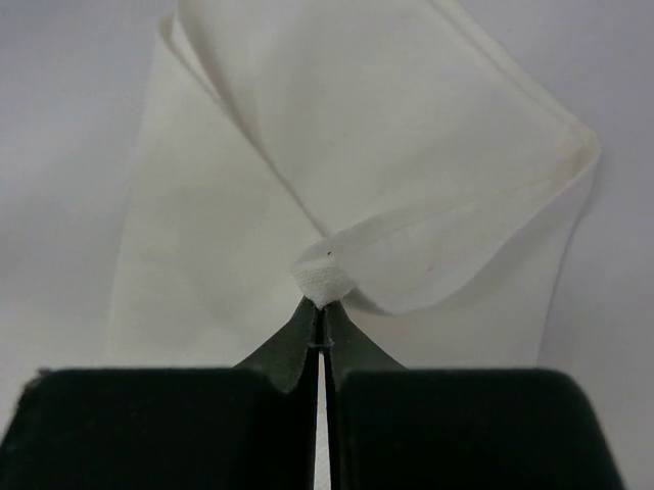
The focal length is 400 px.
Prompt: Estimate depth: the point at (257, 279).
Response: Somewhere near 257 millimetres.

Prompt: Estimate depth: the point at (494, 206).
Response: Somewhere near 233 millimetres.

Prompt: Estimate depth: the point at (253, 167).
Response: Somewhere near 264 millimetres.

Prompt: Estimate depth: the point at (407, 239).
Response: Somewhere near 241 millimetres.

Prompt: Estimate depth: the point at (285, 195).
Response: Somewhere near 259 millimetres.

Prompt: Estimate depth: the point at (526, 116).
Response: Somewhere near 235 millimetres.

